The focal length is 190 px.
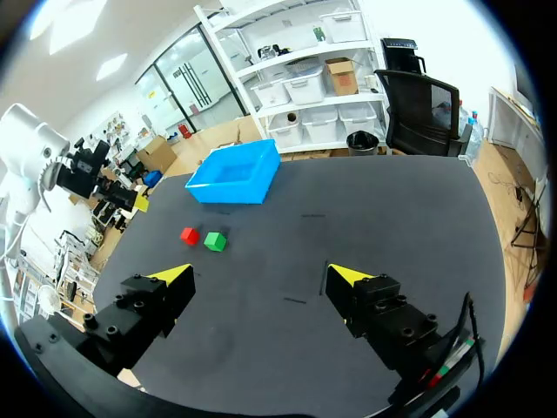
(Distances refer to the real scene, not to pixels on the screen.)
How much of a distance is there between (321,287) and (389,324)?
0.220 metres

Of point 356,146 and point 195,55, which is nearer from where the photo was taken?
point 356,146

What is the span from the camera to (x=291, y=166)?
47.0cm

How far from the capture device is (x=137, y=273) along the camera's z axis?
417 millimetres

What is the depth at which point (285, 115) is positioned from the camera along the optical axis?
153.3cm

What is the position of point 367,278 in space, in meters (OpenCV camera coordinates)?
(0.050, 0.038, 0.078)

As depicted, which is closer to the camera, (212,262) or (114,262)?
(212,262)

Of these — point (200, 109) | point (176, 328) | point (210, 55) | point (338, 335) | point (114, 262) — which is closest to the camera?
point (338, 335)

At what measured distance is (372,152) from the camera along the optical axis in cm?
112.3

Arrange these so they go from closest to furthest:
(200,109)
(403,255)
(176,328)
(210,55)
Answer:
(403,255)
(176,328)
(210,55)
(200,109)

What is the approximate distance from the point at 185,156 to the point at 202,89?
61.68 inches

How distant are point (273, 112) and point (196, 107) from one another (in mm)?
2993

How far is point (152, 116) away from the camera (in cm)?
379.0

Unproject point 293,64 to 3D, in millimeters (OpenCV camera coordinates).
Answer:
(198, -1072, 1120)

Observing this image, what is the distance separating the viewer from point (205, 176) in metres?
0.535

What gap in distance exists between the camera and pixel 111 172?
284.9 centimetres

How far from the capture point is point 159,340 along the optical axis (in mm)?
257

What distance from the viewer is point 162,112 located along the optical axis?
3709 millimetres

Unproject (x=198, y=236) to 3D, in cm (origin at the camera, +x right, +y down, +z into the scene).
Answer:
(-16.9, 8.1, 42.4)

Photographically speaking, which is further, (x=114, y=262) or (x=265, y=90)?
(x=265, y=90)

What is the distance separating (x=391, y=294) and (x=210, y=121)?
14.084 ft

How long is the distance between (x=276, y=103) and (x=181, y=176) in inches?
41.57

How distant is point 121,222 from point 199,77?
3166mm
